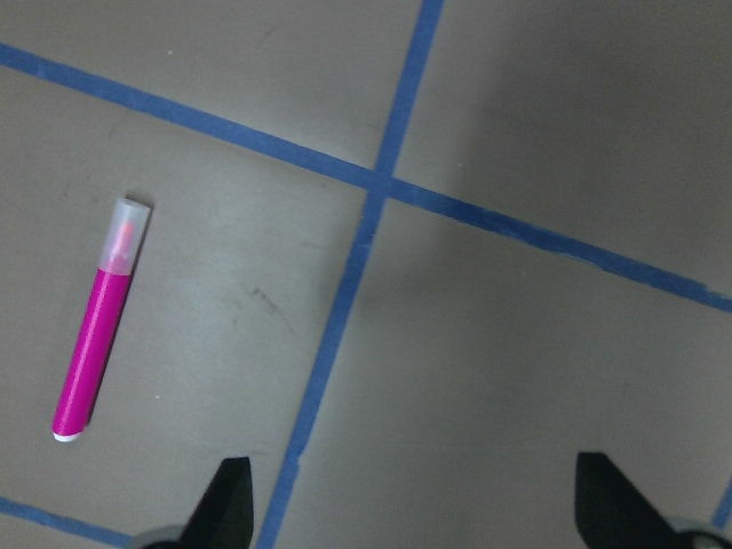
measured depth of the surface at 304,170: 0.274 m
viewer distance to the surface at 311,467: 0.311 m
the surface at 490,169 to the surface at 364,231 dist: 0.073 m
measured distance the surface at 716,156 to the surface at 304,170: 0.213 m
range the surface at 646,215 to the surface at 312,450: 0.225 m
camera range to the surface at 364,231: 0.281 m
